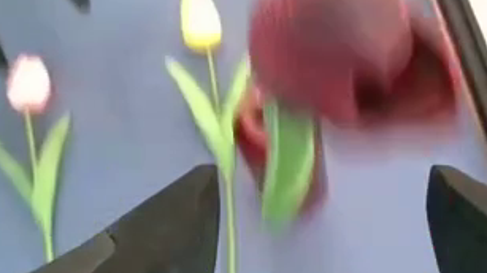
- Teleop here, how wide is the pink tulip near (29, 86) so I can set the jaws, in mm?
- Maybe 34 mm.
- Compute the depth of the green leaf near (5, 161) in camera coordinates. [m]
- The depth is 0.418 m.
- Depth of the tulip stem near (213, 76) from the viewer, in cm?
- 43.9 cm or so.
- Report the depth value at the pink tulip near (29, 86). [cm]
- Looks like 43.1 cm.
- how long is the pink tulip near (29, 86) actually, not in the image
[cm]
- It's about 4.9 cm long.
